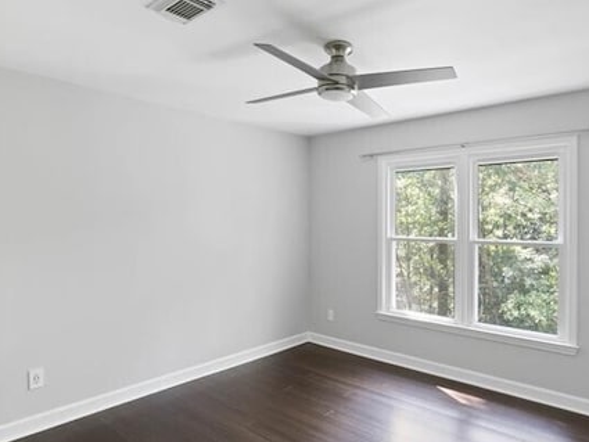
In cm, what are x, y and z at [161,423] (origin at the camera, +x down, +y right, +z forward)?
(146, -95, 295)

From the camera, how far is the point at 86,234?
316 centimetres

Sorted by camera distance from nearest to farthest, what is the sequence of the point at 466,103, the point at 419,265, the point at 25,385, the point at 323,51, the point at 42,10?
the point at 42,10
the point at 323,51
the point at 25,385
the point at 466,103
the point at 419,265

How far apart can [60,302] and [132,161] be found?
121cm

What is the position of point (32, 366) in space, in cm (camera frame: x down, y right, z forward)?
(101, -180, 289)

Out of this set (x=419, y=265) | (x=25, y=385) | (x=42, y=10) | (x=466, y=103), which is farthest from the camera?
(x=419, y=265)

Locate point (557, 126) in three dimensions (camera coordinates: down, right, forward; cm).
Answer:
(-74, 208, 311)

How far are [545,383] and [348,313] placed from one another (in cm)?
200

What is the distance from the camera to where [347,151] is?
455cm

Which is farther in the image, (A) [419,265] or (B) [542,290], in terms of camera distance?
(A) [419,265]

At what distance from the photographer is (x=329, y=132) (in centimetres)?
465

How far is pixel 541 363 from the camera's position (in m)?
3.17

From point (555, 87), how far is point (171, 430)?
373cm

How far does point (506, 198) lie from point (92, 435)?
145 inches

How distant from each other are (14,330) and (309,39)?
2685mm

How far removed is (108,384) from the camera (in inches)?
128

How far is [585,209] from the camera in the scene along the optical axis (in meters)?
2.98

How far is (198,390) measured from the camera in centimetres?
352

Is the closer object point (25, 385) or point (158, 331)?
point (25, 385)

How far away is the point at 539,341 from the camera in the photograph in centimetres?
317

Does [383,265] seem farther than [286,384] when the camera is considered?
Yes

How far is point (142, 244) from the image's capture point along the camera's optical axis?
3480mm

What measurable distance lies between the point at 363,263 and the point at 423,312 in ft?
2.63
